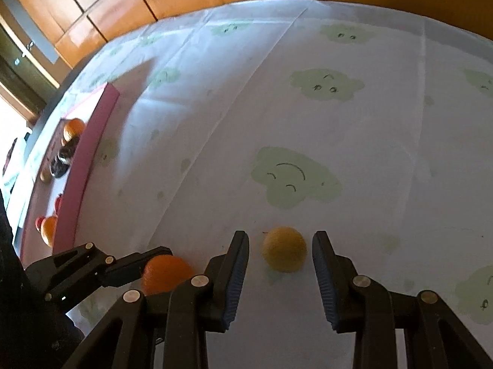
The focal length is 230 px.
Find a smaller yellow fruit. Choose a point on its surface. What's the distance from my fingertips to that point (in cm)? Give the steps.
Where the fingertips would meet: at (282, 239), depth ≈ 12.9 cm
Smaller yellow fruit: at (284, 248), depth ≈ 12.9 cm
Ahead = object depth − fingertip depth = 12.9 − 12.9 = 0.0 cm
Right of the fingertips ≈ 0.1 cm
Down from the fingertips ≈ 0.6 cm
Distance = √(ahead² + right² + down²) = √(0.0² + 0.1² + 0.6²) = 0.6 cm
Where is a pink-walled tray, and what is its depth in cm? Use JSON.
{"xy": [93, 146], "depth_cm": 23.2}
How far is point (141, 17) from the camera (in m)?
0.438
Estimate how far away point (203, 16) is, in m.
0.334
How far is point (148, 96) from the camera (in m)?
0.253
